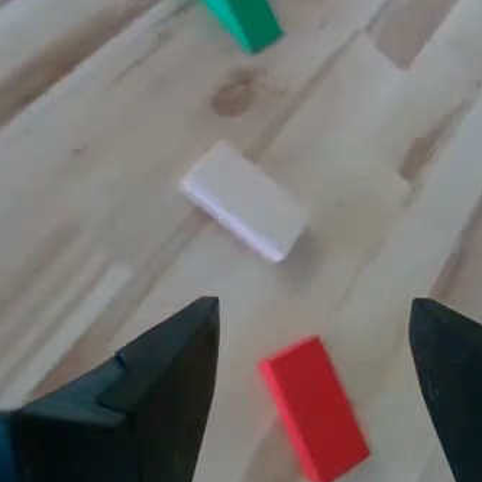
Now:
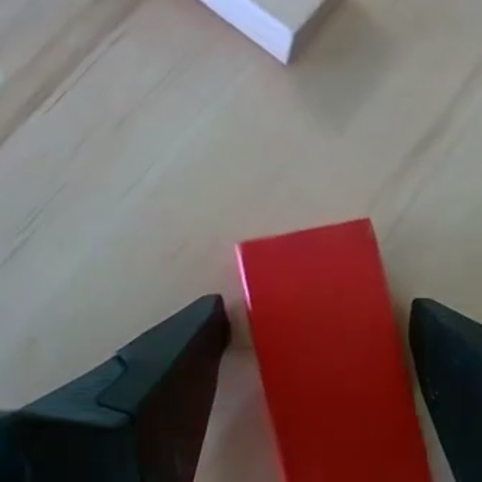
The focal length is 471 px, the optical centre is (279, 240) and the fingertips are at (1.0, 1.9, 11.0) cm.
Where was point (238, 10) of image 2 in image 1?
[254, 241]
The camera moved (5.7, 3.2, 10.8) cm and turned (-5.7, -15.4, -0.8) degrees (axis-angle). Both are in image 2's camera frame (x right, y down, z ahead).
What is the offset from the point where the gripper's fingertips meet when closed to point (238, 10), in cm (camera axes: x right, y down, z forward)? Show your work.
In image 1: (254, 241)
Lens distortion: small
Without the rotation = (254, 241) rotated by (5.7, 15.4, 0.8) degrees = (383, 194)
Disparity in y = 194 - 10 = 184 px
Pixels from centre = 194 - 240 = -46 px
Depth = (focal length × move down - pixels from centre × move ahead) / disparity = (471 × 3.2 - (-46) × 10.8) / 184 = (1507.2 - (-496.8)) / 184 = 2004 / 184 = 10.9 cm
Right of the camera = (x - centre x) × depth / focal length = (238 - 279) × 10.9 / 471 = -0.9 cm
Down from the camera = (y - centre y) × depth / focal length = (10 - 240) × 10.9 / 471 = -5.3 cm
Offset = (right, down, depth) - fingertips = (-0.9, -5.3, 10.9) - (1.0, 1.9, 11.0) = (-1.9, -7.2, -0.1) cm
Between the fingers? no
